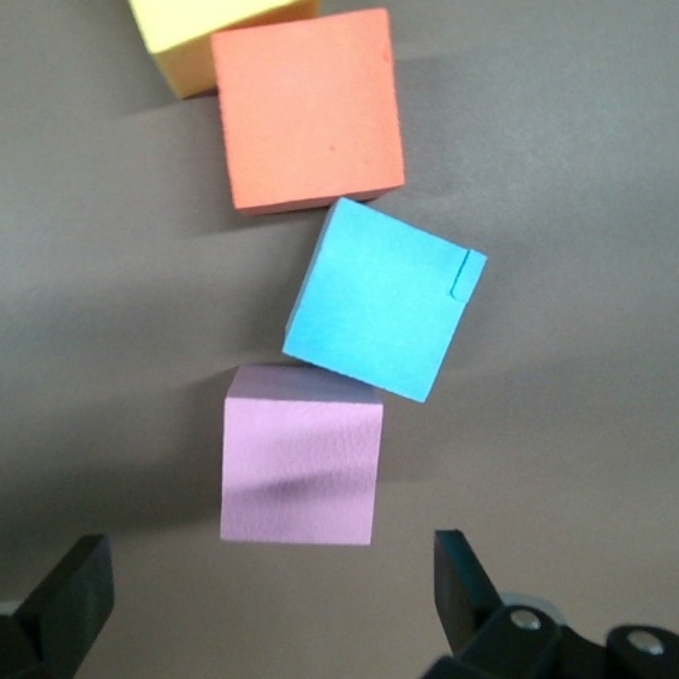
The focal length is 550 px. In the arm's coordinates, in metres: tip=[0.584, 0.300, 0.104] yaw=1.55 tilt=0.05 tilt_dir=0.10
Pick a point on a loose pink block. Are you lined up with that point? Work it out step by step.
Loose pink block: at (302, 473)
Where the gripper would land: (280, 475)
Offset right in the picture ~ 0.008 m
Offset up in the picture ~ 0.001 m
Picture right, in the arm's axes = (cos(yaw), sin(yaw)) = (cos(1.55), sin(1.55)) = (0.021, 1.000)
Picture up, in the arm's axes = (-sin(yaw), cos(yaw)) = (-1.000, 0.021)
Move = offset right * picture right + offset up * picture up = 0.008 * (0.021, 1.000) + 0.001 * (-1.000, 0.021) = (-0.001, 0.008) m
New position = tip + move = (0.584, 0.300) + (-0.001, 0.008) = (0.583, 0.308) m
Distance to move = sqrt((-0.001)**2 + 0.008**2) = 0.008 m
Lined up (within 0.02 m)? 0.008 < 0.02, so yes
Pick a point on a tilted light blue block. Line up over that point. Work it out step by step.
Tilted light blue block: at (384, 300)
Where the gripper would land: (280, 475)
Offset right in the picture ~ 0.040 m
Offset up in the picture ~ 0.067 m
Picture right, in the arm's axes = (cos(yaw), sin(yaw)) = (cos(1.55), sin(1.55)) = (0.021, 1.000)
Picture up, in the arm's axes = (-sin(yaw), cos(yaw)) = (-1.000, 0.021)
Move = offset right * picture right + offset up * picture up = 0.040 * (0.021, 1.000) + 0.067 * (-1.000, 0.021) = (-0.066, 0.041) m
New position = tip + move = (0.584, 0.300) + (-0.066, 0.041) = (0.518, 0.341) m
Distance to move = sqrt((-0.066)**2 + 0.041**2) = 0.078 m
Lined up before the move (within 0.02 m)? 0.078 >= 0.02, so no
